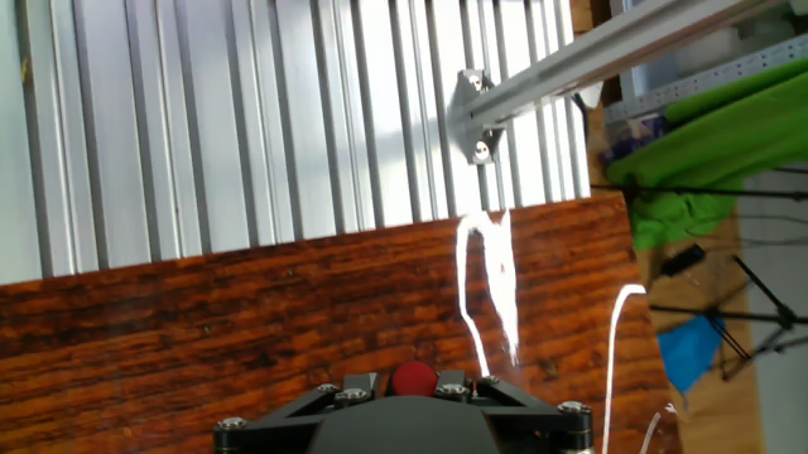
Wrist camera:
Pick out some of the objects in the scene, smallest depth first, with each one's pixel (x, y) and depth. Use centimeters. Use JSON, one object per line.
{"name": "green cloth", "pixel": [737, 131], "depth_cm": 142.0}
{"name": "blue cloth", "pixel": [688, 351], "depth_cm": 192.7}

